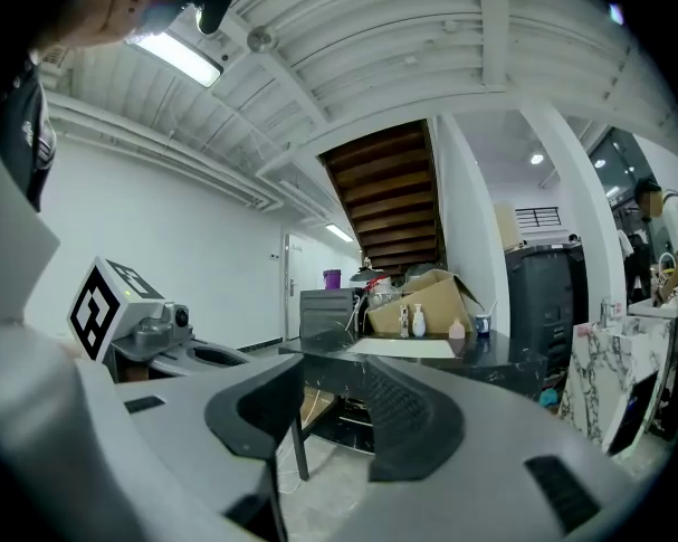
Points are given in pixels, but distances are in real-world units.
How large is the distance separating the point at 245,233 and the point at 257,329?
148.9cm

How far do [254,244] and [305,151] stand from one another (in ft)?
5.189

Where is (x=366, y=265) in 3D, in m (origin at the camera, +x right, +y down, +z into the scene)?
(0.378, -0.076, 2.259)

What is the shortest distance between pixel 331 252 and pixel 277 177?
2.344 metres

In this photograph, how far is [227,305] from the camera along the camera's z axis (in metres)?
2.019

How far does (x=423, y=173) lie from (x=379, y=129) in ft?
2.690

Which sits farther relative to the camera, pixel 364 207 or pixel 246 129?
pixel 364 207

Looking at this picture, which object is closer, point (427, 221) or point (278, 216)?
point (427, 221)

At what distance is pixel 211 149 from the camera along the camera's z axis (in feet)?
5.016

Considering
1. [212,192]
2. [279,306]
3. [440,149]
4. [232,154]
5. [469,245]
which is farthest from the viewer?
[279,306]

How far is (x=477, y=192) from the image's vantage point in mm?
966

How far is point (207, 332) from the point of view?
1724mm

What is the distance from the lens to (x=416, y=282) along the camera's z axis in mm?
1348

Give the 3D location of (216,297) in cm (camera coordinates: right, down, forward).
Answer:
(-159.5, 34.9, 189.7)

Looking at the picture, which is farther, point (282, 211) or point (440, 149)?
point (282, 211)

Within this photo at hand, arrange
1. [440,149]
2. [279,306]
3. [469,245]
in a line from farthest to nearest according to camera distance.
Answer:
[279,306], [440,149], [469,245]

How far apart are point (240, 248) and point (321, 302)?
1713mm

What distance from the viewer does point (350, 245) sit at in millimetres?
4420

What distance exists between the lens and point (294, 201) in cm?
267.6

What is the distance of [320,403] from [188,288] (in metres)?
1.901

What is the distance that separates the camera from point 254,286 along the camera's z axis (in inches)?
95.24

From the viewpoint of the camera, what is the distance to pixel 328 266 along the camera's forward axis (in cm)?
409.1

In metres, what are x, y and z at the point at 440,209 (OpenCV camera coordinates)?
(1.704, -1.030, 2.494)
